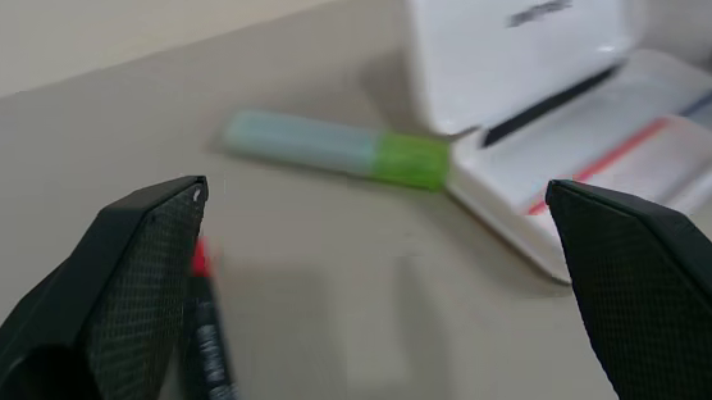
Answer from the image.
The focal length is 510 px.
Prompt: The green-capped highlighter length, in cm?
Response: around 10.9 centimetres

Prompt: I'm about to grab the green-capped highlighter. How wide is it, in cm?
Response: around 2.3 centimetres

